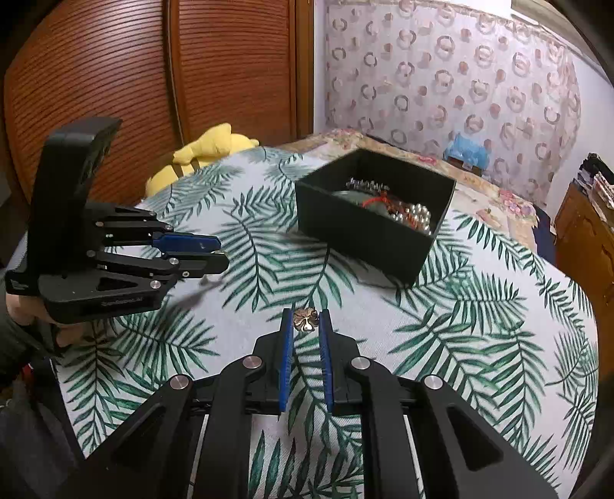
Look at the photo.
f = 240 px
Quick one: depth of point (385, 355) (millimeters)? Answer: About 148 mm
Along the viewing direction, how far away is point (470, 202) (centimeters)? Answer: About 84.5 cm
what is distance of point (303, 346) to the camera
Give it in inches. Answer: About 6.2 in
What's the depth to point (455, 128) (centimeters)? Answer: About 141.7 cm
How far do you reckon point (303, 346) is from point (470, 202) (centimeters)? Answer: About 105.1 cm
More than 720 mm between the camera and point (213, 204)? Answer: No
